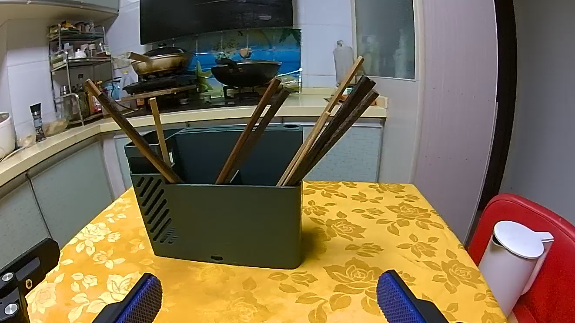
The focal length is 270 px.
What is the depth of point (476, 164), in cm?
68.9
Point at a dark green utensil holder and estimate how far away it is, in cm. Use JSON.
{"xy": [248, 221], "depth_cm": 30.4}
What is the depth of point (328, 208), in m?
0.467
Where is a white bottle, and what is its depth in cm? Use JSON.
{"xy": [342, 52], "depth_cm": 119.8}
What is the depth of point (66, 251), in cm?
36.0
